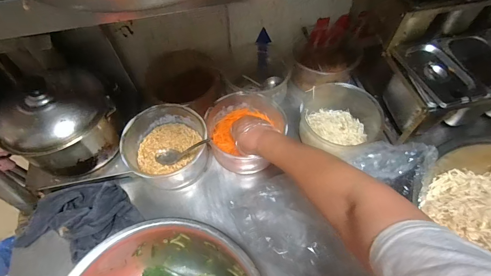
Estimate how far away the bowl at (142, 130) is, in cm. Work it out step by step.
Edges: (119, 149), (208, 150)
Real size: about 19.4 cm
Size in the image = sqrt((208 - 119)^2 + (150 - 149)^2) = 89 px
Focal length: about 290 px
Depth = focal length * real size / size in the image = 290 * 19.4 / 89 = 63.2 cm
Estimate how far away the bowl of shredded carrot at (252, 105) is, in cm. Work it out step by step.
Edges: (206, 126), (287, 126)
Real size: about 18.7 cm
Size in the image = 287 - 206 = 81 px
Depth = focal length * real size / size in the image = 290 * 18.7 / 81 = 67.0 cm
